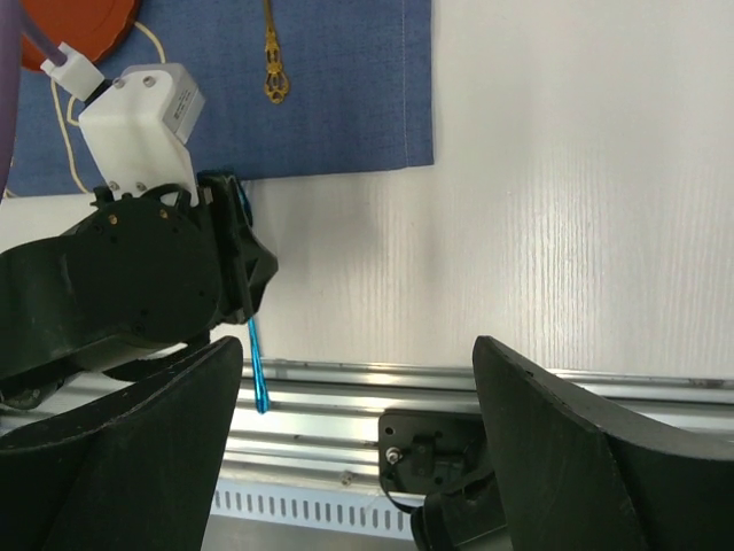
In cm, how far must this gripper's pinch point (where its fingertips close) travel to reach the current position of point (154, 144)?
15.5

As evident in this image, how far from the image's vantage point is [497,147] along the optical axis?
32.6cm

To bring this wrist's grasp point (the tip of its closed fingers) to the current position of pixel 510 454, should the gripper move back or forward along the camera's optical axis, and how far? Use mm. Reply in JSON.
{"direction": "back", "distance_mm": 38}

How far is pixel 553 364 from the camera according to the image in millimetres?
344

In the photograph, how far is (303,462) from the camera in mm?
397

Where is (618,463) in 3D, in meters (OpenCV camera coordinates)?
(0.037, 0.027, 0.065)

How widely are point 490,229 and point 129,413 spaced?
0.971 ft

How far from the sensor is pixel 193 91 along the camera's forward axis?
0.247 meters

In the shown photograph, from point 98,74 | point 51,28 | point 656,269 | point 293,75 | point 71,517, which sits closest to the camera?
point 71,517

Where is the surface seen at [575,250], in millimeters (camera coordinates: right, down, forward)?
(152, -21, 327)

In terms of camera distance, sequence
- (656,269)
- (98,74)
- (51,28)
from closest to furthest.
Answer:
1. (98,74)
2. (656,269)
3. (51,28)

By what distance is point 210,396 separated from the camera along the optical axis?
0.117 metres

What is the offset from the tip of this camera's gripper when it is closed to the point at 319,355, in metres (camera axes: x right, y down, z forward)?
(-0.037, 0.044, 0.234)

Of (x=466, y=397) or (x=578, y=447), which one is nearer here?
(x=578, y=447)

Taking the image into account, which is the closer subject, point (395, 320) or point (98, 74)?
point (98, 74)

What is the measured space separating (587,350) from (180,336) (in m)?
0.291

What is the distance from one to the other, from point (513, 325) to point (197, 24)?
1.132ft

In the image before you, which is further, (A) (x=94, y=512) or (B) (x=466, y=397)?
(B) (x=466, y=397)

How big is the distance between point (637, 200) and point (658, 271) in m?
0.053

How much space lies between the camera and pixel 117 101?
0.733ft

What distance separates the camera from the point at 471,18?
31.6 centimetres

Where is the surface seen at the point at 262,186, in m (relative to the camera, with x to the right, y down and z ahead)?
(-0.086, -0.076, 0.369)

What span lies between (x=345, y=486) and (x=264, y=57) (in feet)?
1.182

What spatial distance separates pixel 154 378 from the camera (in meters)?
0.104

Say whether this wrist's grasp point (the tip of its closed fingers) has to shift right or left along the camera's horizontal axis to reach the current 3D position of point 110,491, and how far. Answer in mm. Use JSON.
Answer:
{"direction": "left", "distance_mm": 37}

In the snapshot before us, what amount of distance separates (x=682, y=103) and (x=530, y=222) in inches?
4.83

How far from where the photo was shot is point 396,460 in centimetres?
37.5
